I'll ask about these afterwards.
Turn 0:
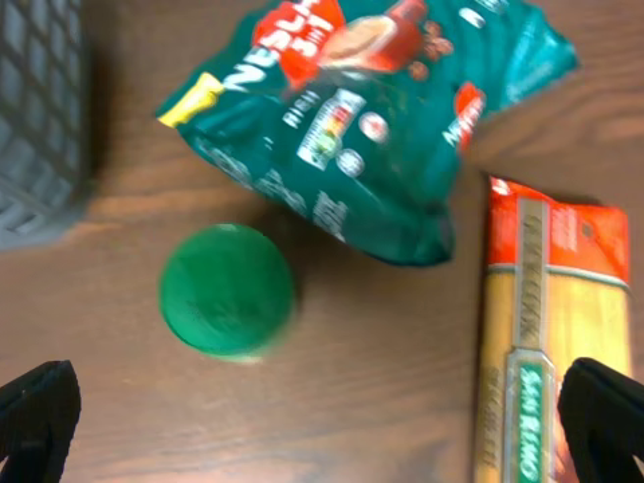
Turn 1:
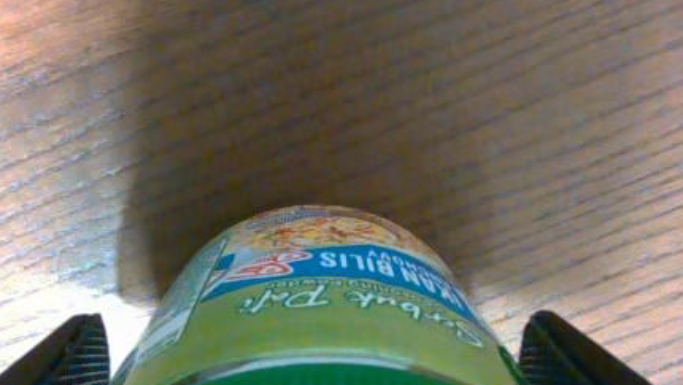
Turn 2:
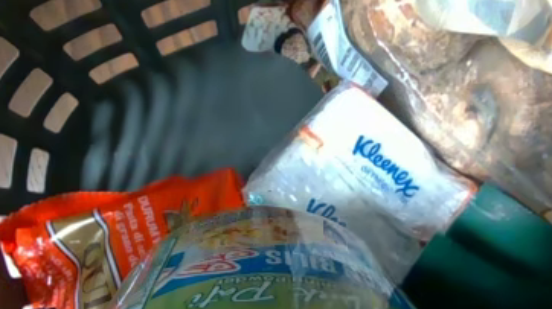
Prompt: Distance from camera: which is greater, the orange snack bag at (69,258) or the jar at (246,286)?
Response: That's the orange snack bag.

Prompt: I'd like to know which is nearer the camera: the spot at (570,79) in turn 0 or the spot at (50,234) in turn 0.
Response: The spot at (50,234) in turn 0 sits closer.

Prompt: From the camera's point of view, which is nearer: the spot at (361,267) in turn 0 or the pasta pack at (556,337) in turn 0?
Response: The pasta pack at (556,337) in turn 0, I think.

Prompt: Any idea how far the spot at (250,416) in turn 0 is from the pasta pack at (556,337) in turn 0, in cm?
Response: My estimate is 19.2 cm.

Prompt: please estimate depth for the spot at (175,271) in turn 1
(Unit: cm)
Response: Roughly 11.1 cm from the viewpoint.

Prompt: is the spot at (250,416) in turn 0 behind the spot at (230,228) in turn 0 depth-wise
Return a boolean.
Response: True

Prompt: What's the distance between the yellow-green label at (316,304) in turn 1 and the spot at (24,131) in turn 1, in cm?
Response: Around 7.4 cm.

